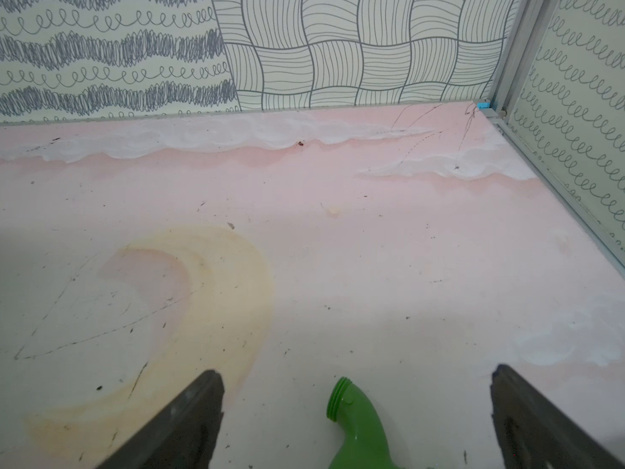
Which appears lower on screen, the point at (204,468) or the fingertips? the point at (204,468)
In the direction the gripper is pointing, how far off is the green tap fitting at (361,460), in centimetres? 0.6 cm
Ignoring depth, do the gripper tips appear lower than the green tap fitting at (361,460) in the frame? nope
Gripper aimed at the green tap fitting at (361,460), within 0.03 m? nope
